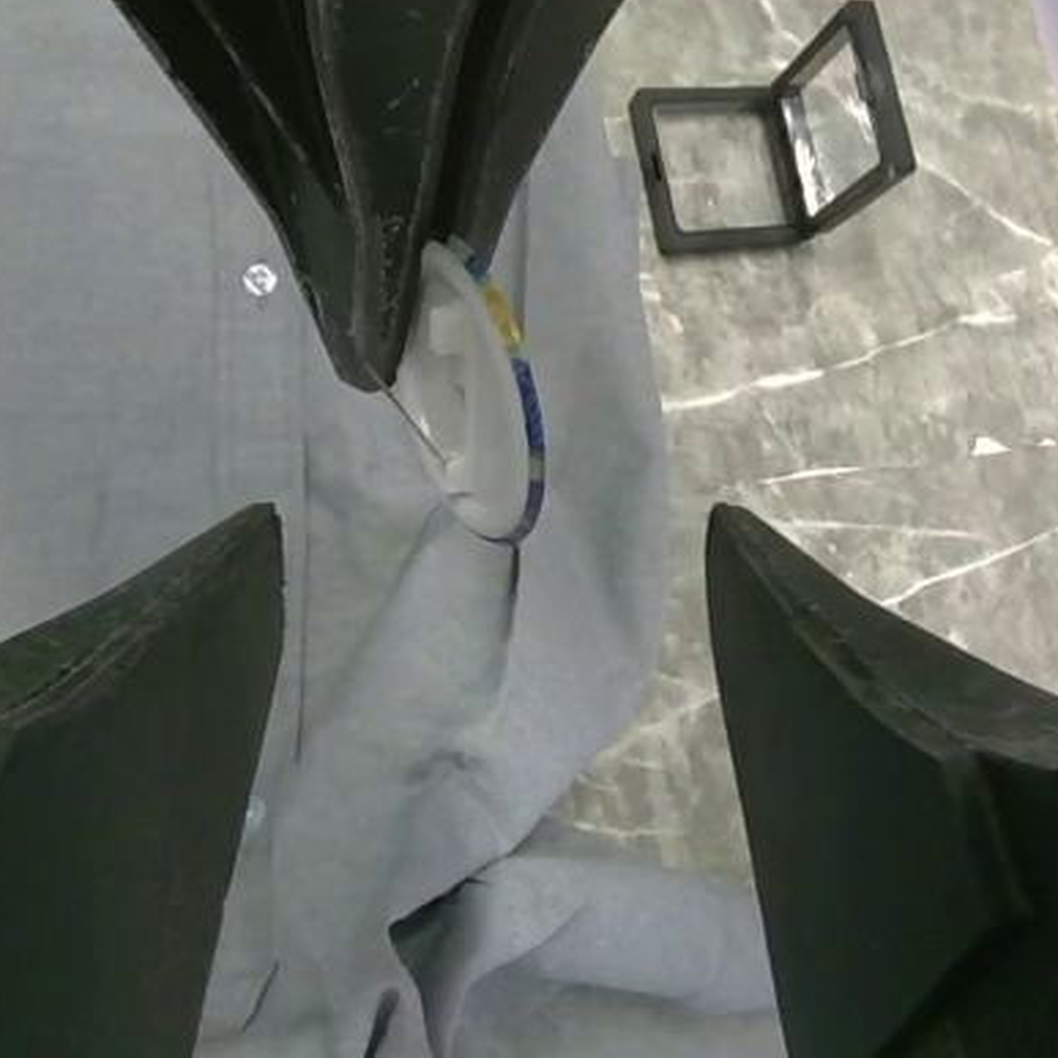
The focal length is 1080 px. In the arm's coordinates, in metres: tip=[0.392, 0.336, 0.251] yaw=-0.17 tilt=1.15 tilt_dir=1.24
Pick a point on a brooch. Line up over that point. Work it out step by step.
Brooch: pixel (504, 433)
Where the gripper would land: (490, 529)
Offset right in the picture ≈ -0.004 m
Offset up in the picture ≈ 0.010 m
Picture right, in the arm's axes = (cos(yaw), sin(yaw)) = (cos(-0.17), sin(-0.17)) = (0.986, -0.169)
Picture up, in the arm's axes = (-sin(yaw), cos(yaw)) = (0.169, 0.986)
Move = offset right * picture right + offset up * picture up = -0.004 * (0.986, -0.169) + 0.010 * (0.169, 0.986) = (-0.002, 0.011) m
Goal = tip + move = (0.392, 0.336) + (-0.002, 0.011) = (0.390, 0.347) m
Length of the move = sqrt((-0.002)^2 + 0.011^2) = 0.011 m
Already lined up (within 0.02 m)? 0.011 < 0.02, so yes
